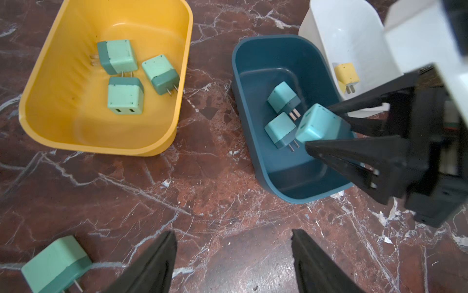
With the wrist camera held in place, toward which side should the yellow bin at (67, 119) be moved to centre it horizontally in the image? Right.
Direction check: does moving the yellow bin at (67, 119) to the plug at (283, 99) mean going left or right in the image? Right.
Will moving the gripper forward by 46 centimetres overshoot the plug at the fingertips? Yep.
Which vertical direction in the image takes the gripper toward the plug, down or up? Up.
